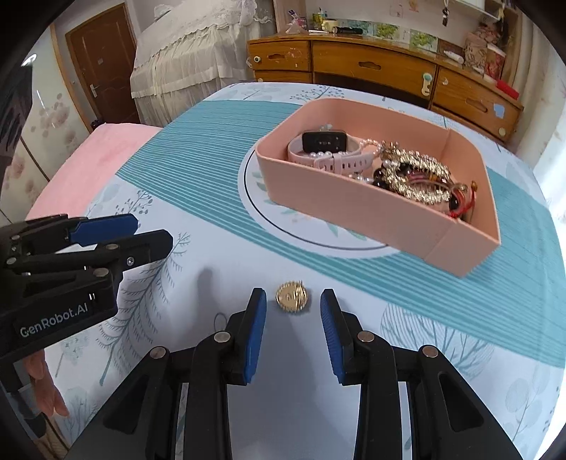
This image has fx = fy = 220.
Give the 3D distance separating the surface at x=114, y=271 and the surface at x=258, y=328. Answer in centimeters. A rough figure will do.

7 centimeters.

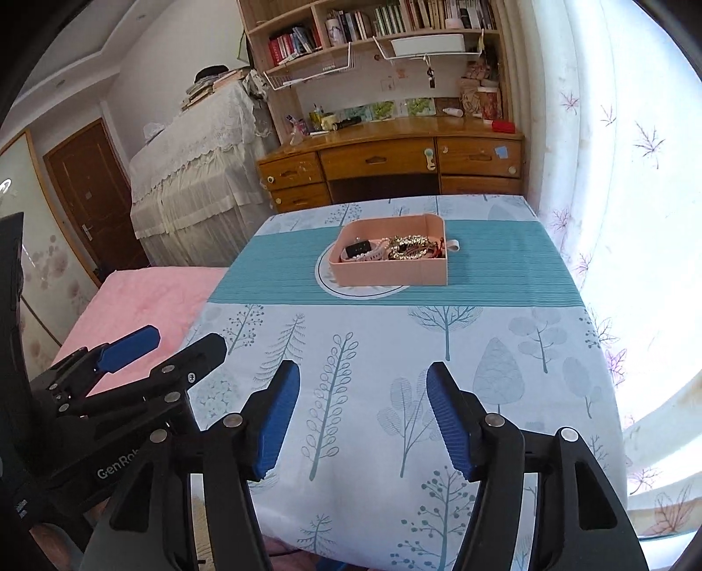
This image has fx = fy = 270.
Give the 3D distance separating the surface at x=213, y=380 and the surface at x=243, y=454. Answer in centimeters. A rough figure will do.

35 centimeters.

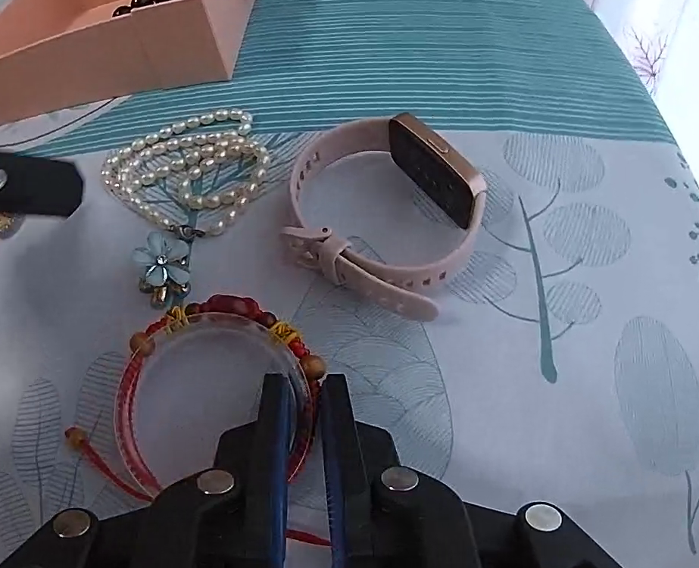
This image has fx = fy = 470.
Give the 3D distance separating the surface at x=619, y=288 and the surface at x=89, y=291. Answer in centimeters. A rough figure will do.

19 centimeters.

